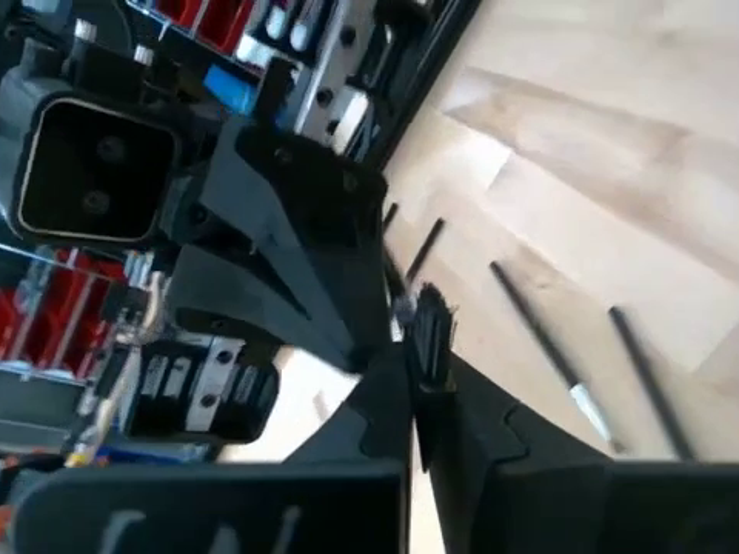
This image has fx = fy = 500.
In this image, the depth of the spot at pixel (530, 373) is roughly 26.8 centimetres.
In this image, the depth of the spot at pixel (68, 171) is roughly 15.0 centimetres.
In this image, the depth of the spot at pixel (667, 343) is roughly 21.3 centimetres.
